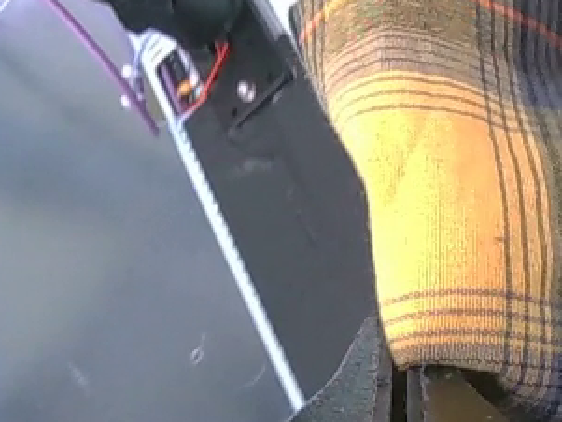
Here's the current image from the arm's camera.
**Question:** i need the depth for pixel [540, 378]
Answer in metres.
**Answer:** 0.116 m

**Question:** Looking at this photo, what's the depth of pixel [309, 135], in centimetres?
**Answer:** 54.0 cm

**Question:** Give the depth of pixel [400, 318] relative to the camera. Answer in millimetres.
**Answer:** 116 mm

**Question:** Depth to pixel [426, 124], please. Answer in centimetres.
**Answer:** 12.7 cm

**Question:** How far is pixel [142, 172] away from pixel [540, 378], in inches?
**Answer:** 21.9 in

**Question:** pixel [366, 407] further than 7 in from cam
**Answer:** no

